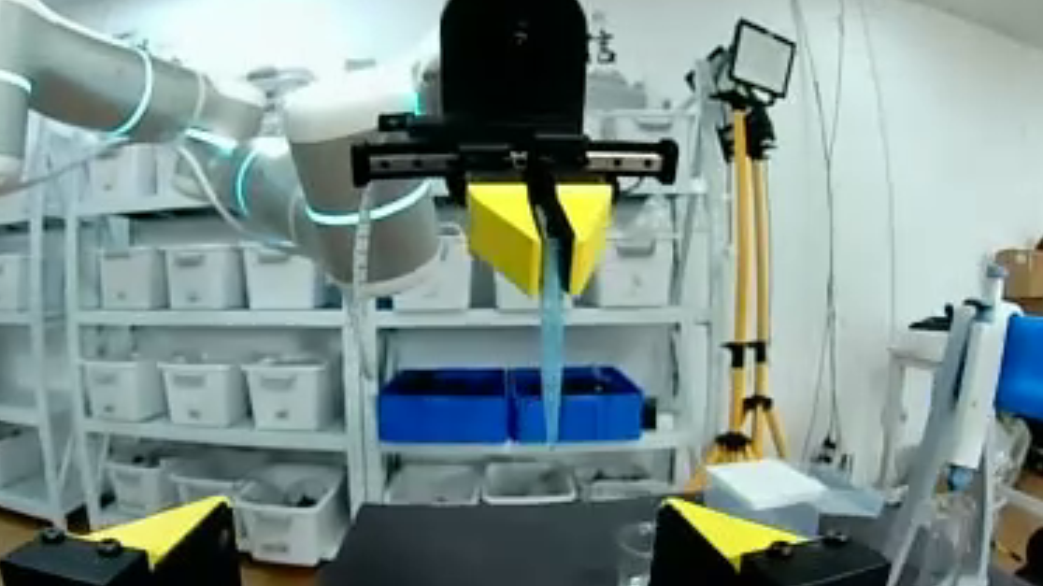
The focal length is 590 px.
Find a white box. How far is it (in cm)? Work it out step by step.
Location: (290, 388)
Edges: (250, 393), (335, 393)
Apparent span = 335 − 250 = 85 px
Physical span ≈ 29.7 cm
Depth = focal length × physical span ÷ apparent span = 590 × 29.7 ÷ 85 = 206.2 cm
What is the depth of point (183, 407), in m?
1.967
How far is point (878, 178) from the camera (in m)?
2.301
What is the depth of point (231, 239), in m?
2.400
